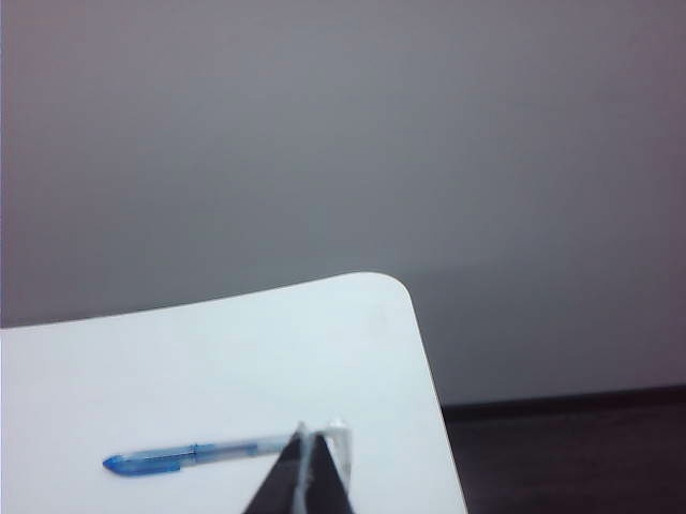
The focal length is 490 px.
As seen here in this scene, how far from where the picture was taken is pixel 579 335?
99.9 cm

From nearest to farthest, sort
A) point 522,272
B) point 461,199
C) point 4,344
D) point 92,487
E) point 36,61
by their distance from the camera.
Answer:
point 92,487 < point 4,344 < point 36,61 < point 461,199 < point 522,272

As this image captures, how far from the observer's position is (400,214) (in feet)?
2.72

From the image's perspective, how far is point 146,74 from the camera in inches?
26.75

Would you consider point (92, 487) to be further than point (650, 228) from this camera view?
No

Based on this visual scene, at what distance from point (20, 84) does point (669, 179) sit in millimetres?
1002

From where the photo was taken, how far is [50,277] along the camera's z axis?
86.3cm

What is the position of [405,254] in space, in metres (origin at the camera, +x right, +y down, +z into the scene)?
(0.102, -0.002, 0.873)

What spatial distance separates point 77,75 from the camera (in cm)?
67.5

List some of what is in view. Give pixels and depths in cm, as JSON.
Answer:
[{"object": "pen", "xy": [198, 457], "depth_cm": 33.4}]

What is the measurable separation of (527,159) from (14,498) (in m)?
0.75

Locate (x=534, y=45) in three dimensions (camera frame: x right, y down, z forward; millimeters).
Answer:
(259, -294, 686)

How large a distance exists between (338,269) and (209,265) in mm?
228

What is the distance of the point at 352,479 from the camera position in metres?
0.31

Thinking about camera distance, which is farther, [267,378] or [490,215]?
[490,215]

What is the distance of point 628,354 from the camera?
103.5cm

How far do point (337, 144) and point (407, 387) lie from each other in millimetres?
475

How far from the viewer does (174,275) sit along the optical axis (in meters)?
0.87
